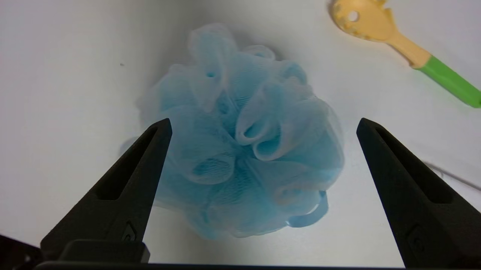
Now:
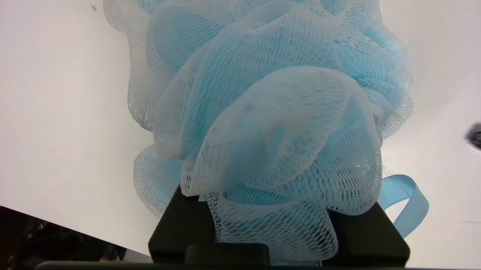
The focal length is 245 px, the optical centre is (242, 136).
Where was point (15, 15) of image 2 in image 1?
[58, 67]
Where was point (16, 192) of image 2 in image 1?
[18, 218]
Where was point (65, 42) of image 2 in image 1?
[94, 88]
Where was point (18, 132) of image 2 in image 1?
[35, 160]
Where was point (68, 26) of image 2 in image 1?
[99, 76]
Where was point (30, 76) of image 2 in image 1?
[58, 112]
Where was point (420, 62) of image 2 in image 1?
[357, 109]
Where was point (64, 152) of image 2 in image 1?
[74, 178]
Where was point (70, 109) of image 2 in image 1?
[88, 140]
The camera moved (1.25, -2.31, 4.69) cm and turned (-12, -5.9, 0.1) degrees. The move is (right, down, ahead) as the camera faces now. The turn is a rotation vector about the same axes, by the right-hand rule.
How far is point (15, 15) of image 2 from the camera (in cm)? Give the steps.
Match in image 1: (58, 67)
Lens distortion: small
With the camera's turn undone = (58, 67) rotated by (12, 5.9, -0.1) degrees = (82, 15)
Shift in x = 82 − 15 = 67 px
Pixels from centre = 82 − 242 = -160 px
Depth = (focal length × move right − pixels from centre × move ahead) / shift = (245 × 1.25 − (-160) × 4.69) / 67 = (306.25 − (-750.4)) / 67 = 1056.65 / 67 = 15.8 cm
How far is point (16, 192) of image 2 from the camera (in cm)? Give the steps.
Match in image 1: (18, 218)
Lens distortion: small
With the camera's turn undone = (18, 218) rotated by (12, 5.9, -0.1) degrees = (69, 160)
Shift in x = 69 − 16 = 53 px
Pixels from centre = 69 − 242 = -173 px
Depth = (focal length × move right − pixels from centre × move ahead) / shift = (245 × 1.25 − (-173) × 4.69) / 53 = (306.25 − (-811.37)) / 53 = 1117.62 / 53 = 21.1 cm
